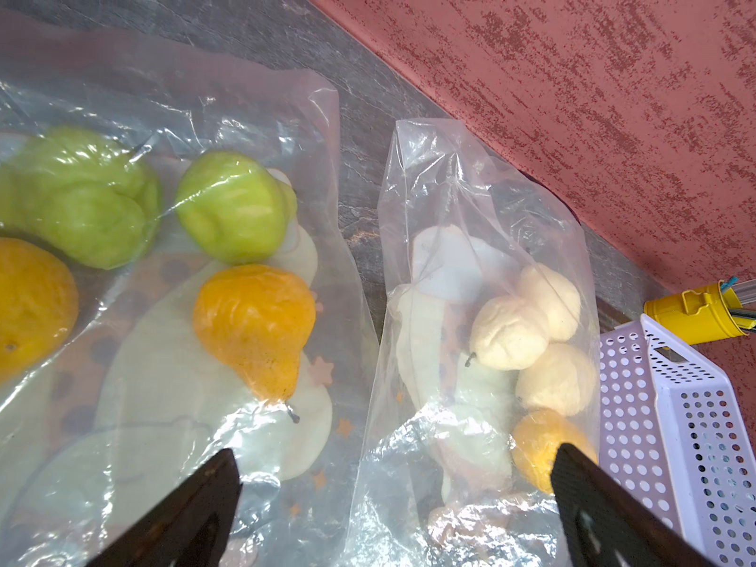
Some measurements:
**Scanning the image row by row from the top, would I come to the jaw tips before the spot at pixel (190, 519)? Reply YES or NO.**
YES.

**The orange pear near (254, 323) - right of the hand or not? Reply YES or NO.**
NO

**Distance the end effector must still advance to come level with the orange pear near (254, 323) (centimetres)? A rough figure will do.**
Roughly 10 centimetres ahead of the tips.

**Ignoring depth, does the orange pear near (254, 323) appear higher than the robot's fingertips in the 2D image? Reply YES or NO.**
YES.

